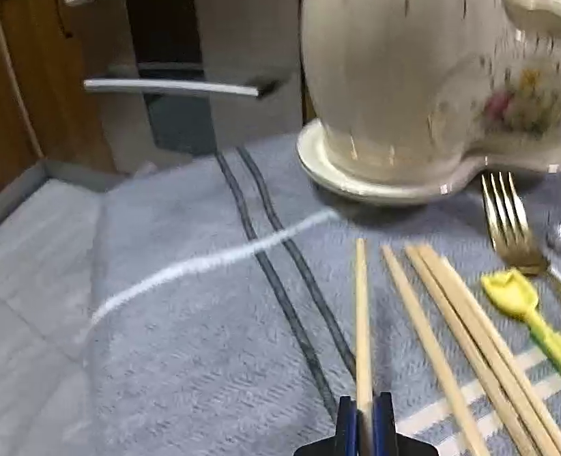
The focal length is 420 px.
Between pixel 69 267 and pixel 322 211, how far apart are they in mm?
973

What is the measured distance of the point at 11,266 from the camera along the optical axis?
1.055 m

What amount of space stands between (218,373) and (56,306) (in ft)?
3.032

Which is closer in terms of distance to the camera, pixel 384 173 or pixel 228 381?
pixel 228 381

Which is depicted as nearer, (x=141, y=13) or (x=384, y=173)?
(x=384, y=173)

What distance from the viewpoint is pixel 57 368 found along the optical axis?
776 millimetres

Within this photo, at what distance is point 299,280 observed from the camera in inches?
7.50

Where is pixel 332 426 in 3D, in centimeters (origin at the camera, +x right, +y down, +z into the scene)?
(1.7, 6.9, 13.6)

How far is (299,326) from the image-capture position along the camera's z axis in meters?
0.170

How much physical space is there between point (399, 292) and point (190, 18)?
67.0 centimetres

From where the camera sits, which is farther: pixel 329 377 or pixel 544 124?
pixel 544 124

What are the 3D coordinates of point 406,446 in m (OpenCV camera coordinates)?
(0.028, 0.049, 0.083)

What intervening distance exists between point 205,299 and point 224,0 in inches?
23.27

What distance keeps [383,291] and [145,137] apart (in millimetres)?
883

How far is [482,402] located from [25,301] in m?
1.102

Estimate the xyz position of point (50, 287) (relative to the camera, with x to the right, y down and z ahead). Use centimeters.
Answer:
(-59.9, 11.9, 96.3)

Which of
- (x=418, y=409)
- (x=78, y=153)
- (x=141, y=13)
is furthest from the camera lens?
(x=78, y=153)

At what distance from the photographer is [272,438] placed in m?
0.134

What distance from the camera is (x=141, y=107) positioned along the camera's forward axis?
2.899 ft

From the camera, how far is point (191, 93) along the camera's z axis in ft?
2.352

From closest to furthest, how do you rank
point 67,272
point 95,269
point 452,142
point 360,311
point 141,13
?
point 360,311 → point 452,142 → point 95,269 → point 141,13 → point 67,272

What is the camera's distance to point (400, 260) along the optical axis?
0.195m

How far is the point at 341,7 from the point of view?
6.10 inches
